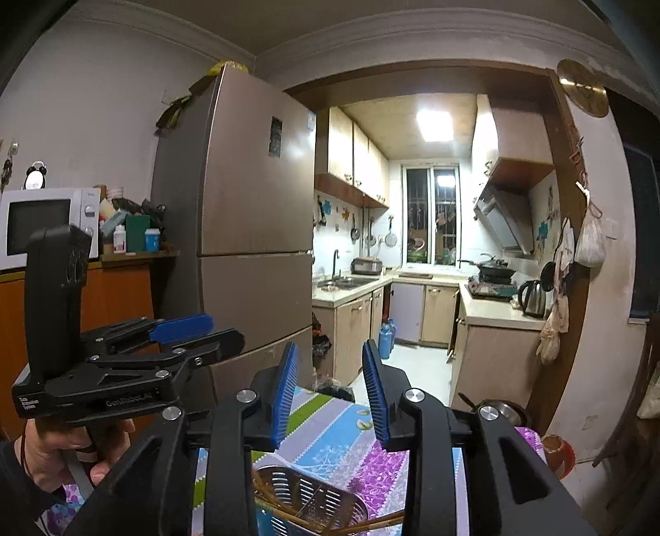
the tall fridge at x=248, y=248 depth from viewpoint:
82.7 cm
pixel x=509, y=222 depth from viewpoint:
149.0 cm
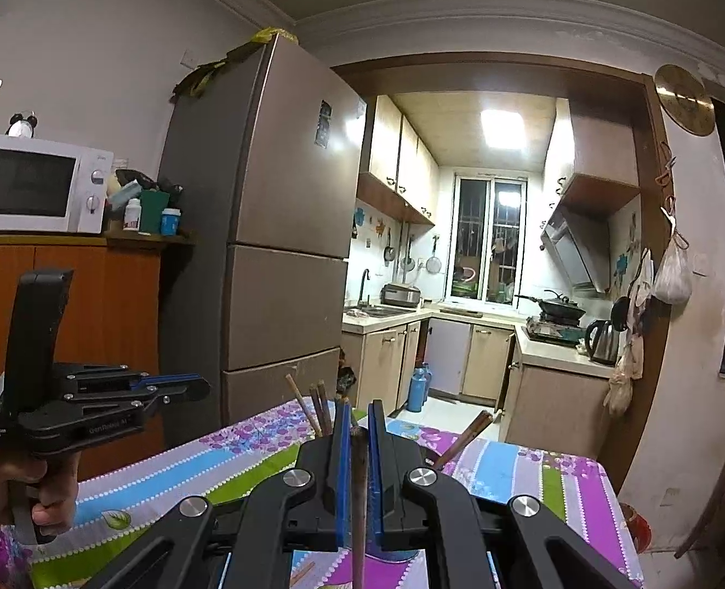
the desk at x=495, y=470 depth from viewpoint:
53.7 cm
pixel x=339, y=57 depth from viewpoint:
147.5 cm
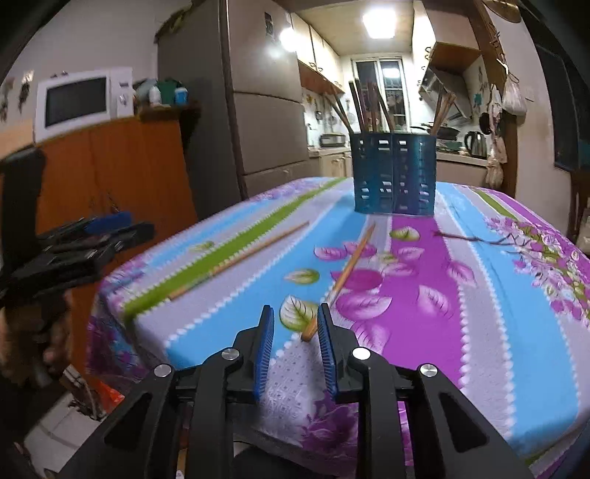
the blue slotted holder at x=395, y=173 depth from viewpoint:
32.3 cm
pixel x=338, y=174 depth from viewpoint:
200.9 cm
